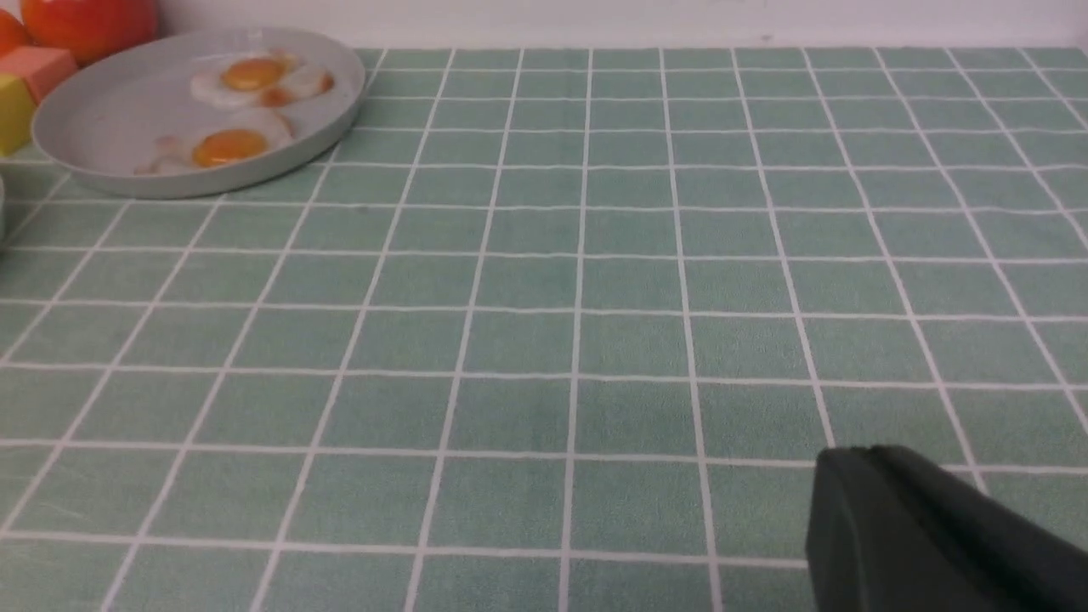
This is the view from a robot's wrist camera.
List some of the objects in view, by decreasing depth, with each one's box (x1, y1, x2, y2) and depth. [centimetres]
fried egg: [190, 50, 335, 110], 50.1 cm
gray plate: [32, 27, 366, 199], 46.6 cm
orange block: [0, 46, 77, 104], 45.9 cm
yellow block: [0, 74, 37, 156], 45.1 cm
fried egg: [135, 108, 294, 175], 44.7 cm

